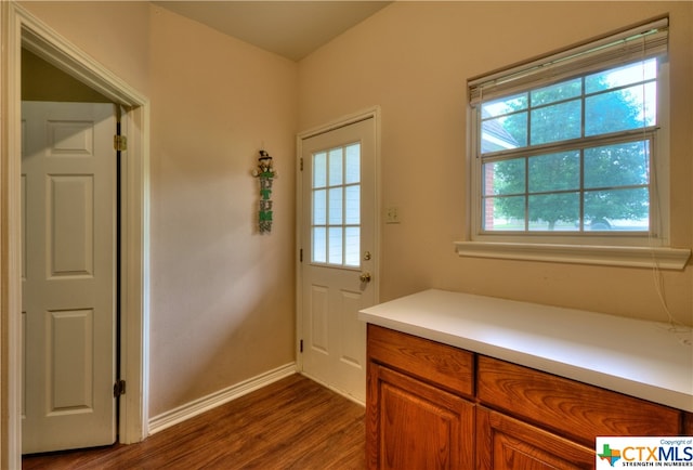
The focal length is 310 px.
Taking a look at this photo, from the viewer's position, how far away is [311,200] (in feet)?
8.13

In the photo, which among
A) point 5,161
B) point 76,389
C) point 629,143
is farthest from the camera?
point 76,389

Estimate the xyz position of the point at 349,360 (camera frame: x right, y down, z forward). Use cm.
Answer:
(2, 90, 221)

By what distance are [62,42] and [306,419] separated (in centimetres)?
225

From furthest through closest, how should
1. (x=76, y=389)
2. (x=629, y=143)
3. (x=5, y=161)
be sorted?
1. (x=76, y=389)
2. (x=629, y=143)
3. (x=5, y=161)

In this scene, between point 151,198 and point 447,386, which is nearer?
point 447,386

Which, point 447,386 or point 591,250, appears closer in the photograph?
point 447,386

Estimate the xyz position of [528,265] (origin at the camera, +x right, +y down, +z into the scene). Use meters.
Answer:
(0.85, 0.14, 1.44)

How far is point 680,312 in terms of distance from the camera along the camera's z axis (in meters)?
1.11

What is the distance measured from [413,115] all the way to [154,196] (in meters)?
1.63

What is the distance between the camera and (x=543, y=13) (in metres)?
1.38

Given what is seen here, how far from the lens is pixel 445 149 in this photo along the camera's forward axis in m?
1.71

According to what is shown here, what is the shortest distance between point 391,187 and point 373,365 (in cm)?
109

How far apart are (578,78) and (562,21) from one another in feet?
0.83

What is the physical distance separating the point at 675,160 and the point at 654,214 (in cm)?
20

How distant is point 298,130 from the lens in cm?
259

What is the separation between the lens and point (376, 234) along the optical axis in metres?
2.03

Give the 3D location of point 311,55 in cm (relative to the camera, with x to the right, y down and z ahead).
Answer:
(-28, -144, 247)

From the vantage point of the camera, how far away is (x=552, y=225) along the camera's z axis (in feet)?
4.66

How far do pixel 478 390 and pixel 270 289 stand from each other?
5.89ft

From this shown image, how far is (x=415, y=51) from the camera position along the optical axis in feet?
6.02

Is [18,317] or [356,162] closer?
[18,317]

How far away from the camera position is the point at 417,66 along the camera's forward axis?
1.82 metres
